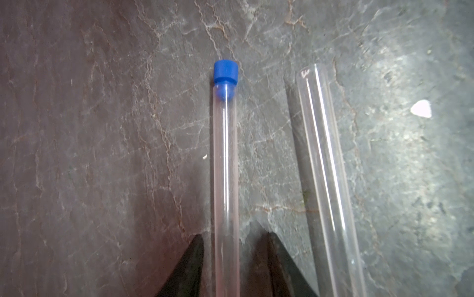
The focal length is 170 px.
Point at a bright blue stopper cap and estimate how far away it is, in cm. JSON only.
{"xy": [226, 67], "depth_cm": 10.1}
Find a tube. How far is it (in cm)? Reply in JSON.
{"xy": [329, 180], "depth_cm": 9.2}
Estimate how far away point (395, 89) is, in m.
0.087
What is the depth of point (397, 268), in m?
0.081
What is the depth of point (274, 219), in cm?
9.9
